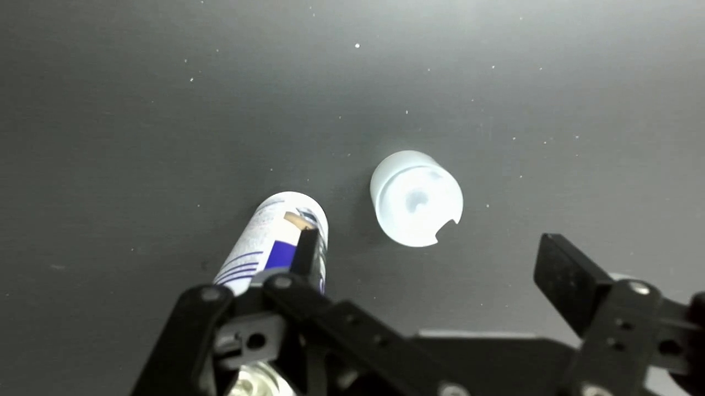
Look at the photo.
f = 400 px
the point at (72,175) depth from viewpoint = 309 millimetres
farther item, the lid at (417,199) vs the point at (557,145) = the point at (557,145)
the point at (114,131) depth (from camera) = 300 millimetres
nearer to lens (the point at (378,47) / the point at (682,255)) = the point at (378,47)
